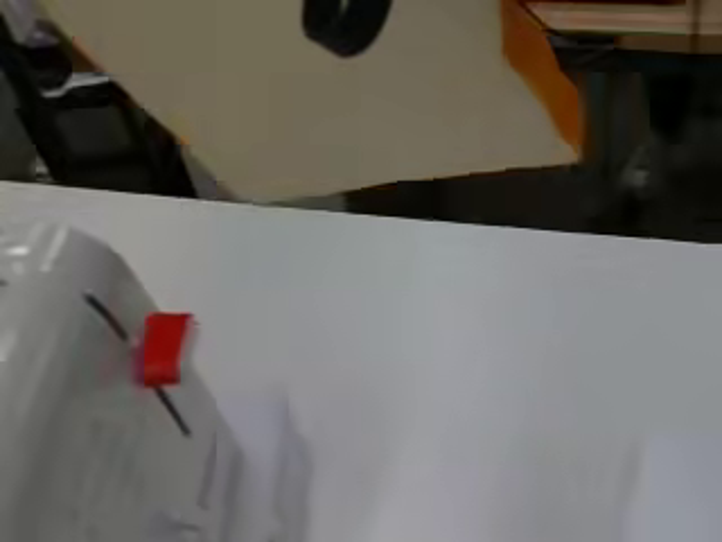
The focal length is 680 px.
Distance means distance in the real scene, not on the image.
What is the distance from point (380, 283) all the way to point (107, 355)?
0.972ft

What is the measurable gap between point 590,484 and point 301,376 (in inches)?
8.27

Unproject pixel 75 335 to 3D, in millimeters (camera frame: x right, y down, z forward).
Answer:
(-116, 26, 277)

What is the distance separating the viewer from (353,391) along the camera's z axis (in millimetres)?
492

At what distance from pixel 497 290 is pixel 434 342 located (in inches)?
2.80

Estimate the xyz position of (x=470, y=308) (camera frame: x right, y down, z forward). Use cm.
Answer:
(8.3, 2.9, 53.2)

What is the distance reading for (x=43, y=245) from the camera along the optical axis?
0.965ft

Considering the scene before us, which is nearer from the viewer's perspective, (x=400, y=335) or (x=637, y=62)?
(x=400, y=335)

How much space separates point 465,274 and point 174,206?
11.53 inches

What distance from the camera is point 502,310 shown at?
52.7 centimetres

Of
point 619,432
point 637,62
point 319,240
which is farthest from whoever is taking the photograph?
point 637,62

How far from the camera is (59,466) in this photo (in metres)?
0.25

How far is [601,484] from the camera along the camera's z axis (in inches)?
16.72

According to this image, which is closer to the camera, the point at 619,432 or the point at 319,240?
the point at 619,432

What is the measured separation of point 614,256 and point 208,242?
13.70 inches

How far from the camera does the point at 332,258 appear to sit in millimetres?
589

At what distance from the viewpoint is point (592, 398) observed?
0.47 m

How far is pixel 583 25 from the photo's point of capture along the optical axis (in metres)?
0.91

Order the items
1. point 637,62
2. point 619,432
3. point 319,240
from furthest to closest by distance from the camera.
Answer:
1. point 637,62
2. point 319,240
3. point 619,432

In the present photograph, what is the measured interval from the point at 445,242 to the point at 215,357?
21.4 centimetres

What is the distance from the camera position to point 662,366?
473 mm

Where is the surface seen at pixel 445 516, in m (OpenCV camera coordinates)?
(0.050, 0.152, 0.426)

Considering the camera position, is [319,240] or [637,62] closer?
[319,240]
